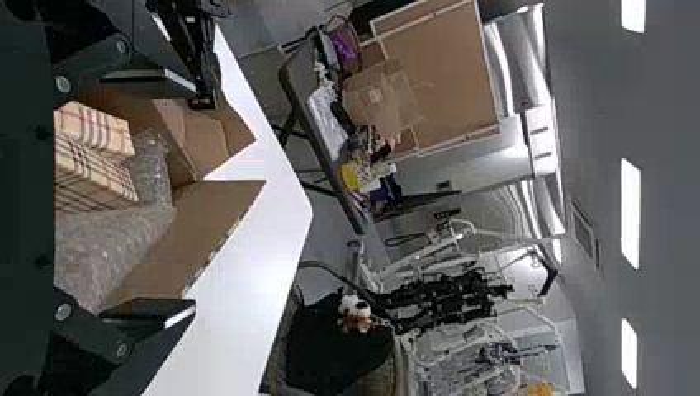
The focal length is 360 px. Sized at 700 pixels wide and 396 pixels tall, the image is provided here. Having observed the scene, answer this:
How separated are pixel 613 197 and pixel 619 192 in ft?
0.58

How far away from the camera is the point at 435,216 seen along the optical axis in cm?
474.5

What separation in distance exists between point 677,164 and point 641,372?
321.0 centimetres

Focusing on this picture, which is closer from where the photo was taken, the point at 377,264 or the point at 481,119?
the point at 481,119

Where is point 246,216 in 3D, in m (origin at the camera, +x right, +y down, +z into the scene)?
(-0.193, 0.037, 0.636)

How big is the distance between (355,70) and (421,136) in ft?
3.21

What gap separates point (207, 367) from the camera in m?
0.45

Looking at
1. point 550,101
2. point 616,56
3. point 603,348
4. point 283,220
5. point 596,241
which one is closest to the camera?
point 283,220

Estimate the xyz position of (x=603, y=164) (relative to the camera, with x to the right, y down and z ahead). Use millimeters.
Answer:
(2669, -348, 3832)

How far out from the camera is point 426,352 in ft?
15.26

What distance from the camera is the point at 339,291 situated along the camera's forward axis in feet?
4.88

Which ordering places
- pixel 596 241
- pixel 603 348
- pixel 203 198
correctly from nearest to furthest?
pixel 203 198
pixel 596 241
pixel 603 348

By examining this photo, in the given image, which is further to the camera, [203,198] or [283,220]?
[283,220]

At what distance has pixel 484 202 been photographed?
458.7 centimetres

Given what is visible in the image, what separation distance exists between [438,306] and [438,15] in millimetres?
2503

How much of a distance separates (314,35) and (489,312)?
258.7 cm

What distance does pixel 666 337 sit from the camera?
11.750ft

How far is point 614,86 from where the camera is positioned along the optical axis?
3210 millimetres

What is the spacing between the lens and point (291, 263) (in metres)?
0.72

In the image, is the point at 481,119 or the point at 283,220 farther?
the point at 481,119

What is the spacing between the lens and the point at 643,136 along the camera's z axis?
300.9cm

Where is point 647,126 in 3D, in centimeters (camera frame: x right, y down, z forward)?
(238.7, -57.4, 290.2)

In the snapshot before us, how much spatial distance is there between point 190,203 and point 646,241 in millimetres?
4275
